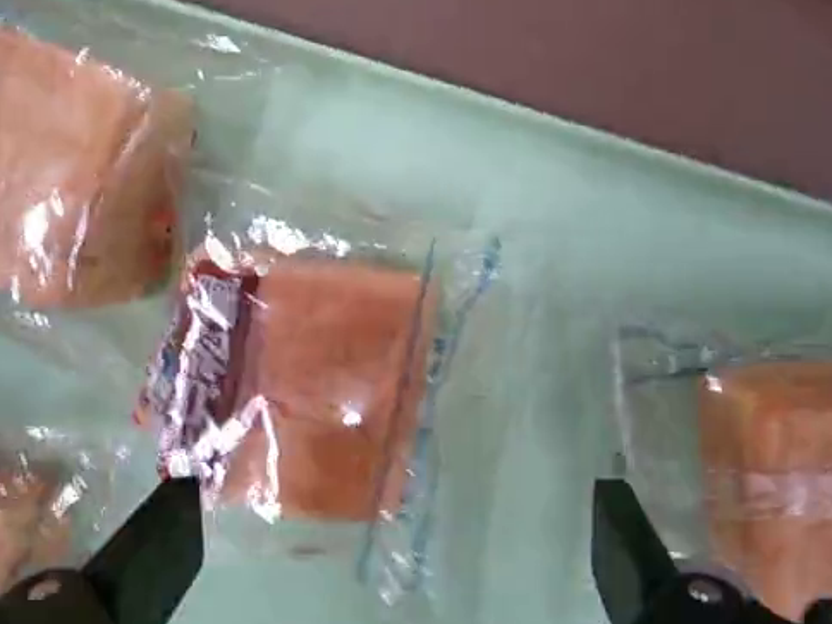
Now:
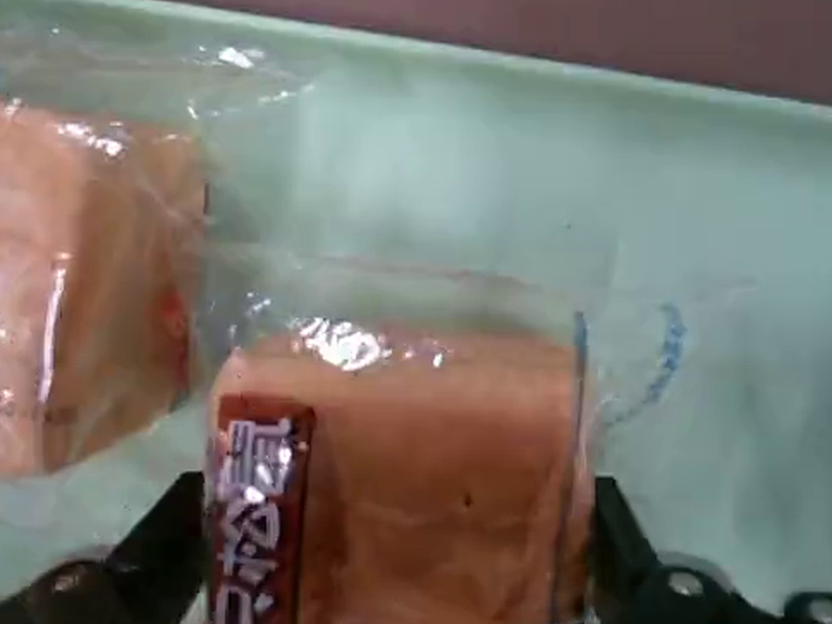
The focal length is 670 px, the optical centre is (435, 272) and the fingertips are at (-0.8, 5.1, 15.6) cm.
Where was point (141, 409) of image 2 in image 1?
[126, 288]
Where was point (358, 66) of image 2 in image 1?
[311, 63]
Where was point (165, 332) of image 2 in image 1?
[152, 234]
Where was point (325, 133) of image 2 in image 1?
[285, 104]
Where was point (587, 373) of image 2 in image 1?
[435, 282]
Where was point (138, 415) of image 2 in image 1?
[123, 291]
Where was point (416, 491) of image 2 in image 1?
[315, 336]
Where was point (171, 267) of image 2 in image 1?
[164, 182]
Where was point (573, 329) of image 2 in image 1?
[428, 249]
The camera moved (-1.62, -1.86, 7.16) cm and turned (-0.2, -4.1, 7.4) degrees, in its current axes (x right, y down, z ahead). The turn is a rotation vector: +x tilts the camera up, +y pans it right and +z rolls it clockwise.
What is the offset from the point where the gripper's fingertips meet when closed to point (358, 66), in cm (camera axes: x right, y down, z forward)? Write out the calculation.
Match in image 1: (311, 63)
Lens distortion: small
Without the rotation = (311, 63) rotated by (0.2, 4.1, -7.4) degrees = (334, 77)
Shift in x = 334 − 358 = -24 px
Pixels from centre = 334 − 435 = -101 px
Depth = (focal length × move right − pixels from centre × move ahead) ÷ shift = (670 × (-1.62) − (-101) × 7.16) ÷ (-24) = (-1085.4 − (-723.16)) ÷ (-24) = -362.24 ÷ (-24) = 15.1 cm
Right of the camera = (x − centre x) × depth ÷ focal length = (358 − 435) × 15.1 ÷ 670 = -1.7 cm
Down from the camera = (y − centre y) × depth ÷ focal length = (66 − 272) × 15.1 ÷ 670 = -4.6 cm
From the fingertips = (right, down, depth) − fingertips = (-1.7, -4.6, 15.1) − (-0.8, 5.1, 15.6) = (-0.9, -9.7, -0.5) cm
Would closing now pinch that exact spot? no
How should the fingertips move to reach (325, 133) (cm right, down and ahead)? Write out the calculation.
Match in image 1: (285, 104)
Lens distortion: small, but there's too little parallax to triangulate reliably
Depth by eye ≈ 16.1 cm
Right of the camera = (x − centre x) × depth ÷ focal length = (325 − 435) × 16.1 ÷ 670 = -2.6 cm
Down from the camera = (y − centre y) × depth ÷ focal length = (133 − 272) × 16.1 ÷ 670 = -3.3 cm
From the fingertips = (right, down, depth) − fingertips = (-2.6, -3.3, 16.1) − (-0.8, 5.1, 15.6) = (-1.8, -8.4, 0.5) cm
Would closing now pinch that exact spot? no
